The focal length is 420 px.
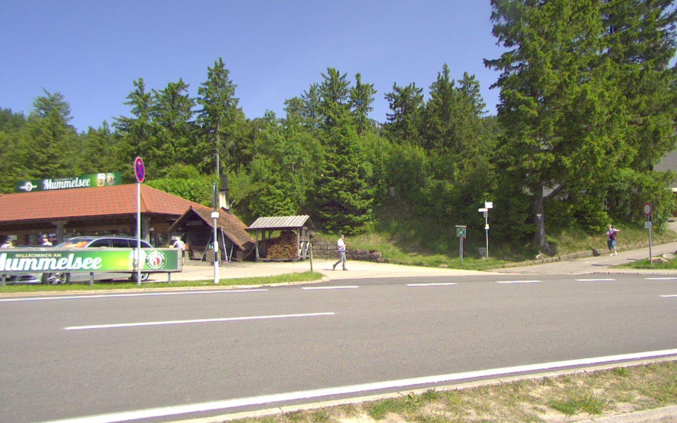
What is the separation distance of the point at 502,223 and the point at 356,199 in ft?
32.1

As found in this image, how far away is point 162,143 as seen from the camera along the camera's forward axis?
202ft

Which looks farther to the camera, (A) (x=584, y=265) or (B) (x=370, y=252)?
(B) (x=370, y=252)

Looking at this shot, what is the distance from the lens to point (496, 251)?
23646mm

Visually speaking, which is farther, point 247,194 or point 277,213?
point 247,194

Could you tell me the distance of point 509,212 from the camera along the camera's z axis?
23604 mm

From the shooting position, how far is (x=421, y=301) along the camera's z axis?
818 cm

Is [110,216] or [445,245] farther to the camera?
[110,216]

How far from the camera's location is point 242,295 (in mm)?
9019

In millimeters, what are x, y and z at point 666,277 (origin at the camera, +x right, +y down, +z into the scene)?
(10511, 2024, 13290)

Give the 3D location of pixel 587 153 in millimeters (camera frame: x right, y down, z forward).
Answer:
(12047, -2671, 20328)

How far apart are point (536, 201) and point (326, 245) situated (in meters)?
13.5

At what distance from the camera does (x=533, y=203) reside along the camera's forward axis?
79.2 feet

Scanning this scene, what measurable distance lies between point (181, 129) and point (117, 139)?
20296mm

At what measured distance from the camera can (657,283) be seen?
11377 mm

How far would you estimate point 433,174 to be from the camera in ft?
110

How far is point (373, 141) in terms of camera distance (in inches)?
1306

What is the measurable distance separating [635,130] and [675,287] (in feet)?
59.7

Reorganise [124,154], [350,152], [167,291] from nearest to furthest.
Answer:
[167,291], [350,152], [124,154]

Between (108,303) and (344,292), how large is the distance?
4618mm

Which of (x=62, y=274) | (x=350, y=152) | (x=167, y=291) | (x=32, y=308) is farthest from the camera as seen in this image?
(x=350, y=152)

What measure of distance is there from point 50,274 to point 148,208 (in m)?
16.5

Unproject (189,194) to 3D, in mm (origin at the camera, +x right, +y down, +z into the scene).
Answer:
(-14465, -1589, 41614)
